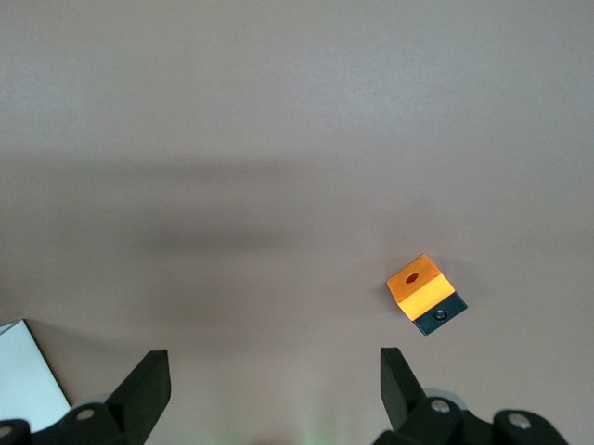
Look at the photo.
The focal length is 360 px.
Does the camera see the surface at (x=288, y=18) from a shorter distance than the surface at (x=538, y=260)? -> Yes
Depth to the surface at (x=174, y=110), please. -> 19.1 inches
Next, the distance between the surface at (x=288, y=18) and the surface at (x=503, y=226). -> 16.3 inches
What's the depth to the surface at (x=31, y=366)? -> 22.1 inches
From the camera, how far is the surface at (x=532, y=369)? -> 23.0 inches
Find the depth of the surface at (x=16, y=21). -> 18.1 inches
